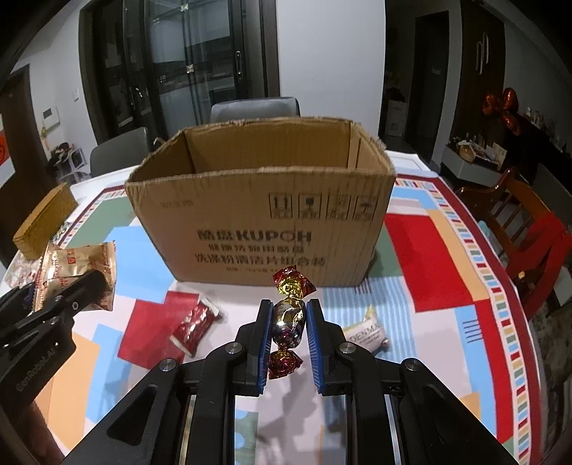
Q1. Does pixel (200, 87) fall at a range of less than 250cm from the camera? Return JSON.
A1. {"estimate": true}

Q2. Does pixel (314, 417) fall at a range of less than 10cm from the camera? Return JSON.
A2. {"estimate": false}

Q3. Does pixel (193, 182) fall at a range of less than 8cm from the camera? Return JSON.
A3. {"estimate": false}

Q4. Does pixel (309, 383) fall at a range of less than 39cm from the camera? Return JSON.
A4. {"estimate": true}

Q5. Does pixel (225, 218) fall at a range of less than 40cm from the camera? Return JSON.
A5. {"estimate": true}

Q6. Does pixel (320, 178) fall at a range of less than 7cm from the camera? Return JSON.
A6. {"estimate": false}

